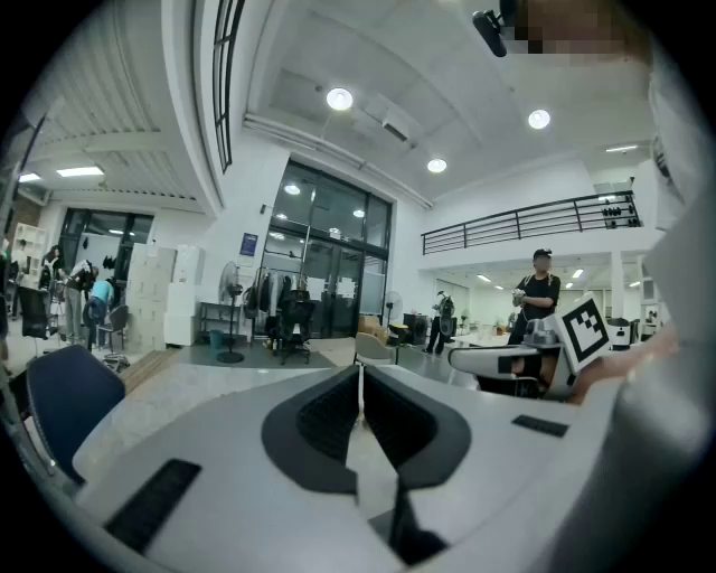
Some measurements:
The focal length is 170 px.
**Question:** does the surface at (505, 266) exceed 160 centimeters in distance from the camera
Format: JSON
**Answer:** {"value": true}

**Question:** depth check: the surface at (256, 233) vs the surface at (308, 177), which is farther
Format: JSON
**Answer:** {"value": "surface at (308, 177)"}

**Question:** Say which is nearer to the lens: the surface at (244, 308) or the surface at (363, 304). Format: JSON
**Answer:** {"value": "surface at (244, 308)"}

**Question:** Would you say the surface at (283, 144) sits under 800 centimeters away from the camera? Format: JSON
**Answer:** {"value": true}

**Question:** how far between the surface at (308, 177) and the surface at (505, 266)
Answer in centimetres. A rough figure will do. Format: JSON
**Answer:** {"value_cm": 545}

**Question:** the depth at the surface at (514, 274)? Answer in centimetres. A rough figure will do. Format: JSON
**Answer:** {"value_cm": 414}

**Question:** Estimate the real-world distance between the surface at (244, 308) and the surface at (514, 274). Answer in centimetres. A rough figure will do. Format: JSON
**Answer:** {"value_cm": 703}

